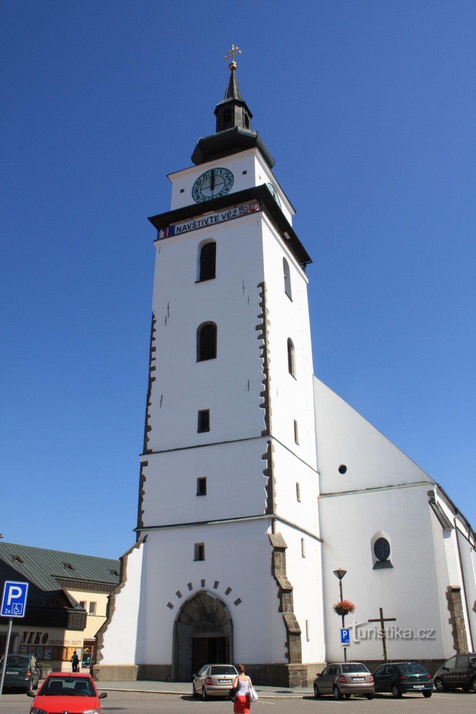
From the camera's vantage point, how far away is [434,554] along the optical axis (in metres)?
21.5

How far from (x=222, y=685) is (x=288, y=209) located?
2250cm

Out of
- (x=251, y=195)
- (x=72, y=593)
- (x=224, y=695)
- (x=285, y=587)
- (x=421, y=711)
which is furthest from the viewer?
(x=72, y=593)

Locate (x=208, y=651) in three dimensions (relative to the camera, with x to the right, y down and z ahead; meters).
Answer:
(-0.91, 9.07, 19.41)

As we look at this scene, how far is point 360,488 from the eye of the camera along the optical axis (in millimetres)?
23891

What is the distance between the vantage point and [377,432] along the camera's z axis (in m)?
24.5

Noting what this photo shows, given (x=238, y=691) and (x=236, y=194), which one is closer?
(x=238, y=691)

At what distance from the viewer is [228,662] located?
722 inches

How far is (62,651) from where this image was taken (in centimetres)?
3109

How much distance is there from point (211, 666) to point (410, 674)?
5.12 m

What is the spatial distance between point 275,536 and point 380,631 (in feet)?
19.2

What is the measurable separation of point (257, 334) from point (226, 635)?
33.2ft

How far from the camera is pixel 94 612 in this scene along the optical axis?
38375mm

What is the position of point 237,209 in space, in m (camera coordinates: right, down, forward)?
(-0.03, -6.16, 26.25)

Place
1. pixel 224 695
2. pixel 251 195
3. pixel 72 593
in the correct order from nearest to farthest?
pixel 224 695
pixel 251 195
pixel 72 593

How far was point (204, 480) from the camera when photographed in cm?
2120

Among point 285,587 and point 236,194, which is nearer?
point 285,587

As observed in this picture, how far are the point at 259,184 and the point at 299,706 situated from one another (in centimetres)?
2036

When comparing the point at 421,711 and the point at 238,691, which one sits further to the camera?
the point at 421,711

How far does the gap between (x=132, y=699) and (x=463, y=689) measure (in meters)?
9.41

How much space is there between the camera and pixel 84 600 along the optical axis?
37906mm

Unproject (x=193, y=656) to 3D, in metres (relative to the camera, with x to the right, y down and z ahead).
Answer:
(-1.38, 9.28, 19.52)

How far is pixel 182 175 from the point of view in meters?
28.6
